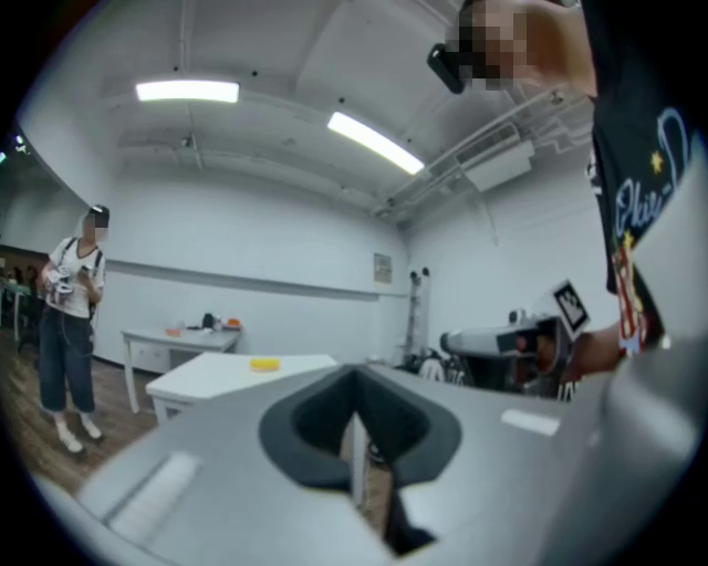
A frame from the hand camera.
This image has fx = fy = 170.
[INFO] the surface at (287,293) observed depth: 2.31 meters
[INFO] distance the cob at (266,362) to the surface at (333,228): 2.39 meters
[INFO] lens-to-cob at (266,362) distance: 0.75 meters
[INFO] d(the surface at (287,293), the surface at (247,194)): 1.64 meters
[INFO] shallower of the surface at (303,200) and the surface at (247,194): The surface at (247,194)
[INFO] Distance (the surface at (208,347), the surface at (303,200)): 2.42 meters
